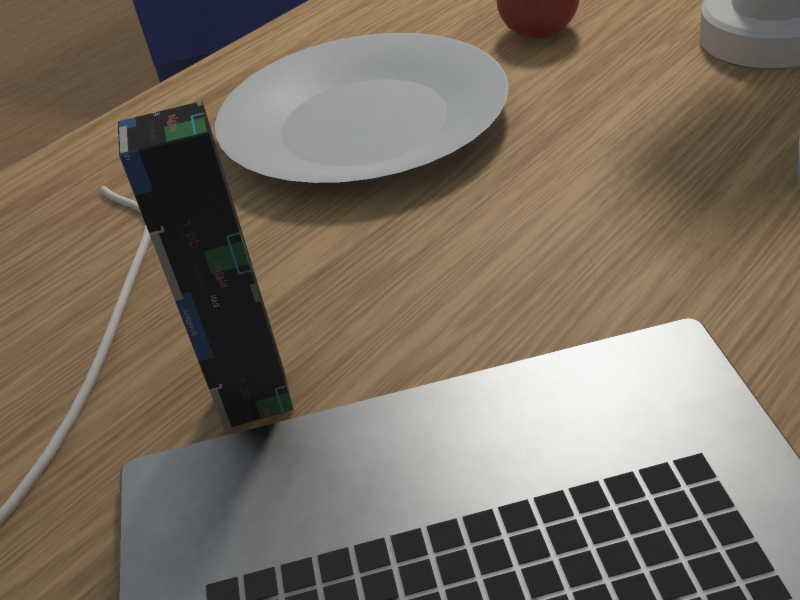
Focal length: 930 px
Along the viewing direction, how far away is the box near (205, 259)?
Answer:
Looks like 0.482 m.
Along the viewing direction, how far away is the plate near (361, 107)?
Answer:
Around 0.832 m.
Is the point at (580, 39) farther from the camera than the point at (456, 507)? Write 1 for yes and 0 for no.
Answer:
1
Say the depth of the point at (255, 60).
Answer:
Estimated at 0.945 m.
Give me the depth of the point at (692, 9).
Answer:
Approximately 0.900 m.
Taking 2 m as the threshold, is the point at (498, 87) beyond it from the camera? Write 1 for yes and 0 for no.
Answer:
0
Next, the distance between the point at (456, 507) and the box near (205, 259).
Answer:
Around 0.183 m.
